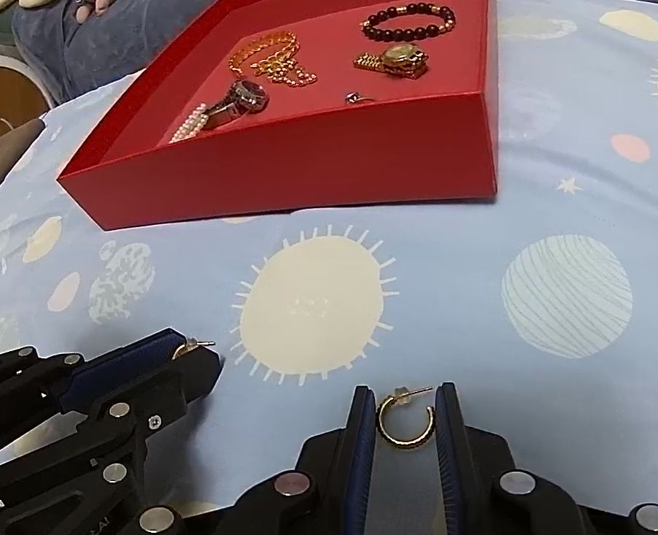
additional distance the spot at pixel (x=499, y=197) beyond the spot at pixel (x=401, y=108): 28 mm
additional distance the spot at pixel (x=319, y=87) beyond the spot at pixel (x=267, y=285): 83 mm
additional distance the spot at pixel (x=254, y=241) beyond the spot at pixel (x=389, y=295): 42 mm
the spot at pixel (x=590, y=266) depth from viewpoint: 138 mm
